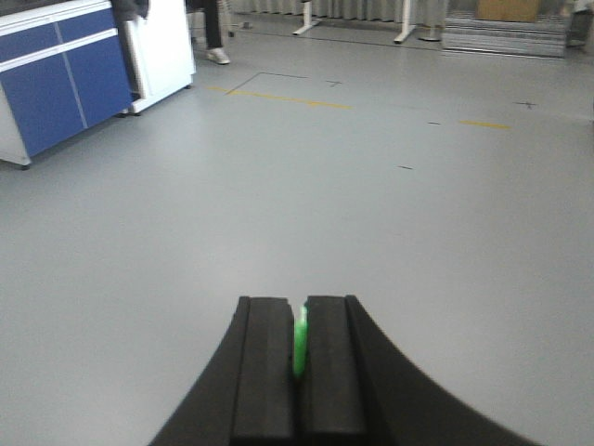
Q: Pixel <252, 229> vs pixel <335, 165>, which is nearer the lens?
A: pixel <252, 229>
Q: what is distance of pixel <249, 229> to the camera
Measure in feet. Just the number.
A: 6.1
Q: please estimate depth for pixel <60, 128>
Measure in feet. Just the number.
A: 7.9
